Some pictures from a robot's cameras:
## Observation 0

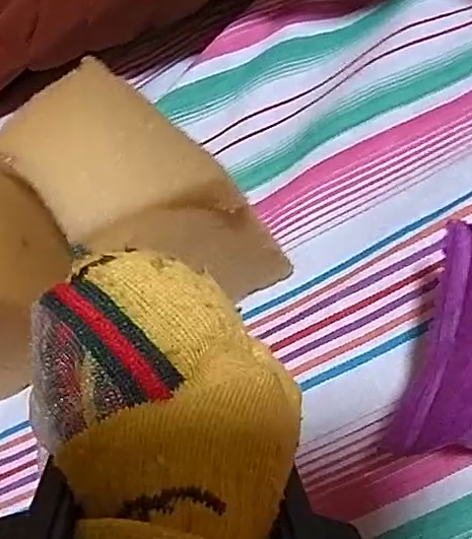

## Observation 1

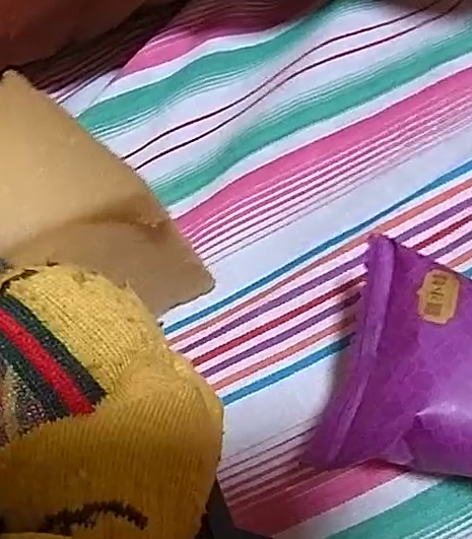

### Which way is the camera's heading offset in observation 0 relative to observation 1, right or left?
Left

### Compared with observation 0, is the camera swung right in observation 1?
Yes

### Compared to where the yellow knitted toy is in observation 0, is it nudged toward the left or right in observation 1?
Left

